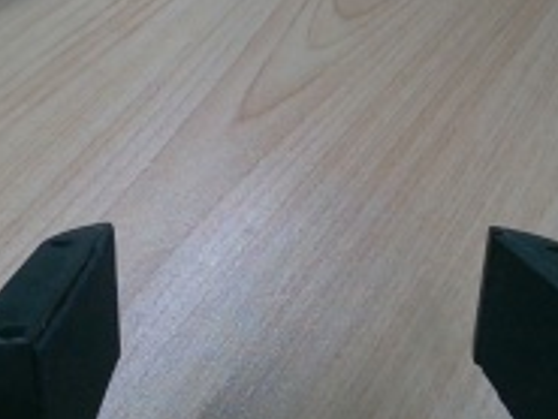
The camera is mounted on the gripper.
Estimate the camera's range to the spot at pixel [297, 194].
Approximately 15.2 centimetres.
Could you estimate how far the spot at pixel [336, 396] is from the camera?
Approximately 12.4 centimetres.
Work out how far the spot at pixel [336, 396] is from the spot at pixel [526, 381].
Approximately 4.4 centimetres.
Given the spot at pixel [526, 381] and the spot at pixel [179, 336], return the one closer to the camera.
The spot at pixel [526, 381].
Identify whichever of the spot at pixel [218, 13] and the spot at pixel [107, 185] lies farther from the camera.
The spot at pixel [218, 13].
